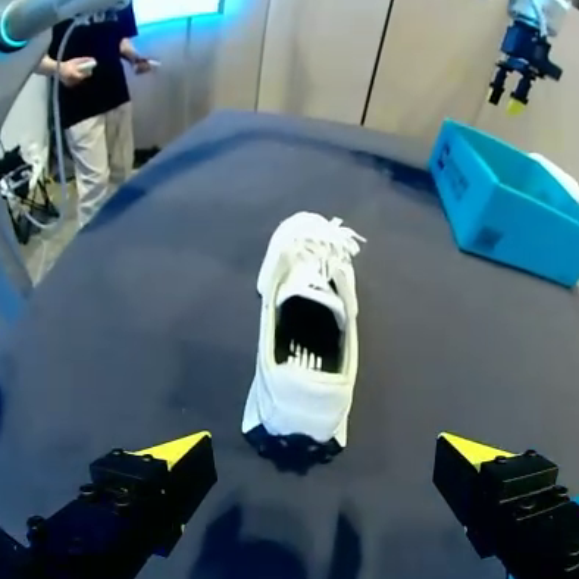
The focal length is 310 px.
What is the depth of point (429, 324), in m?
0.372
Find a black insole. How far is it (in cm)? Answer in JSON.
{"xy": [313, 335], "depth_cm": 27.9}
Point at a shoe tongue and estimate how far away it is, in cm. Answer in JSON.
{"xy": [307, 284], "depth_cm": 23.6}
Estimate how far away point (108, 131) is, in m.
0.900
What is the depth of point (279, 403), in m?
0.187
